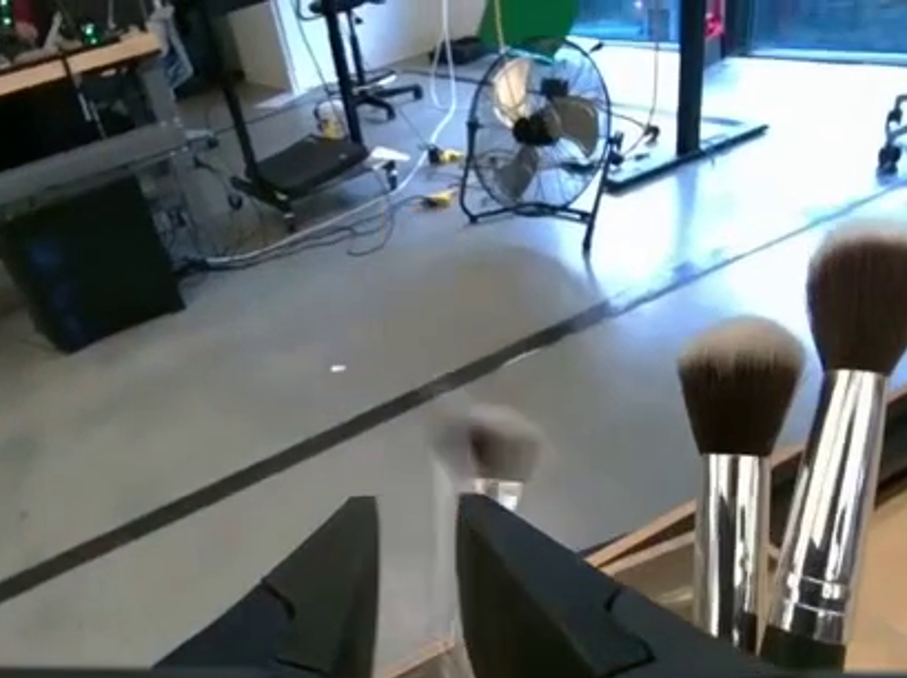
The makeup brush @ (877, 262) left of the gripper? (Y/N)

N

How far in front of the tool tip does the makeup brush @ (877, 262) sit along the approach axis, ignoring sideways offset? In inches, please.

0.9 inches

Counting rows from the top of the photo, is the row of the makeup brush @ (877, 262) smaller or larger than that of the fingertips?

smaller

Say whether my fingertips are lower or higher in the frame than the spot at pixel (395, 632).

higher

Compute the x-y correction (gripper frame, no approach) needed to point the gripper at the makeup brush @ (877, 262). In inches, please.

right by 3.0 inches and up by 1.5 inches

